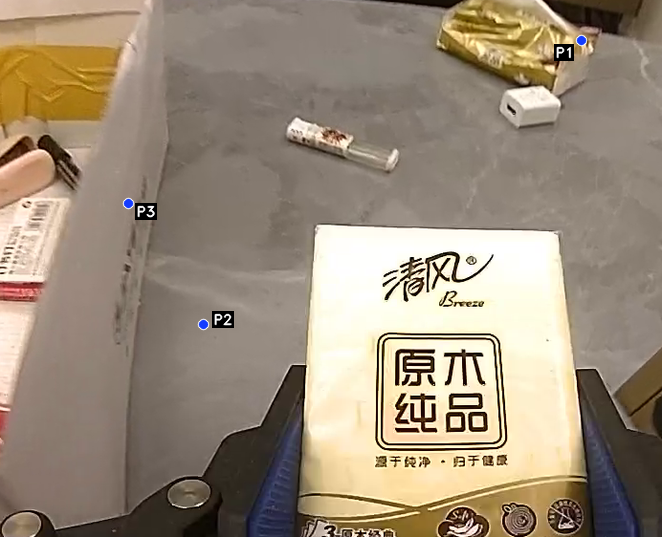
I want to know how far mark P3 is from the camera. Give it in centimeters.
That's 25.3 cm.
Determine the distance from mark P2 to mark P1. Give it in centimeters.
About 42.6 cm.
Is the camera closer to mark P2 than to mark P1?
Yes
